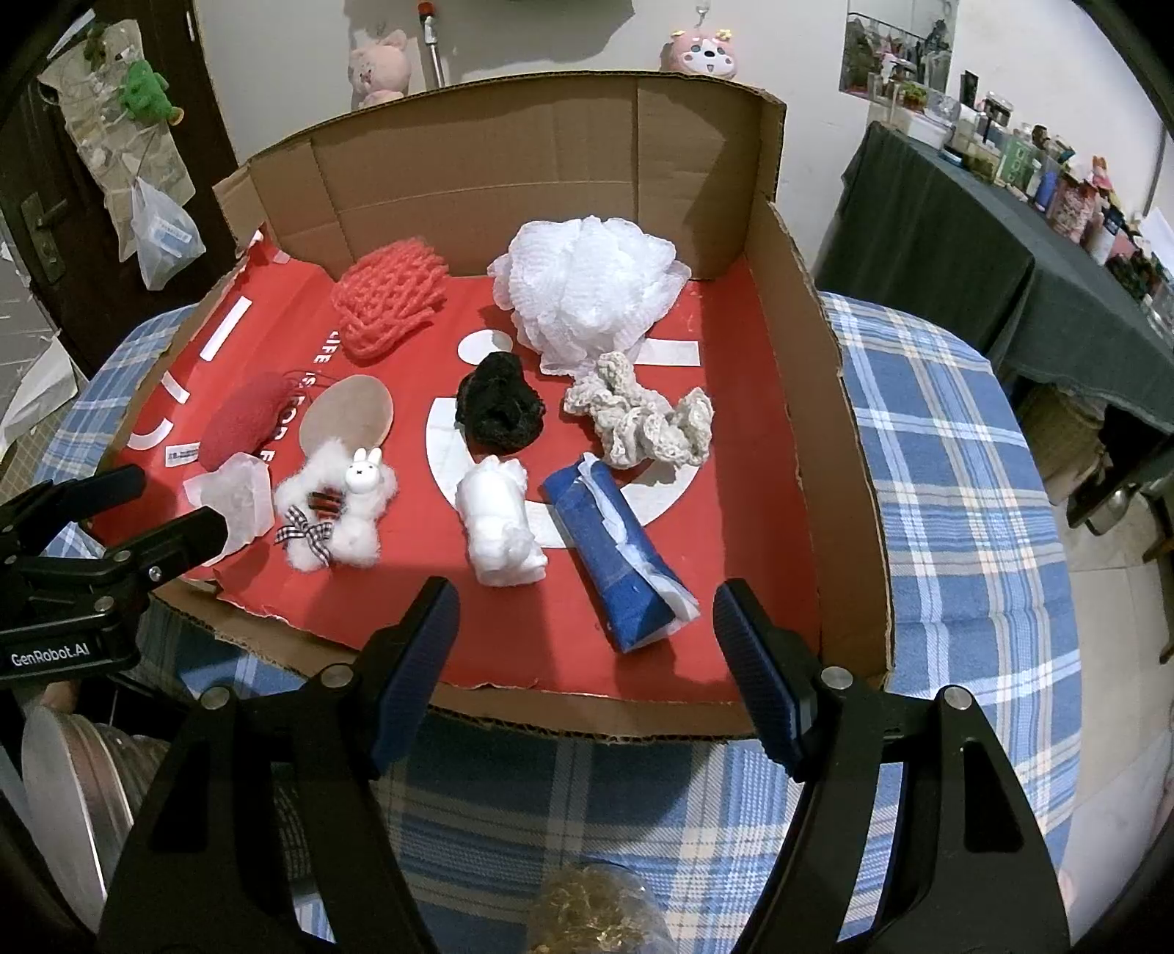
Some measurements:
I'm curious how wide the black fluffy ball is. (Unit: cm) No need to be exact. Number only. 3
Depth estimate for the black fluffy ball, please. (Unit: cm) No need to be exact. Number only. 19
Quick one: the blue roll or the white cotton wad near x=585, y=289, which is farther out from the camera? white cotton wad
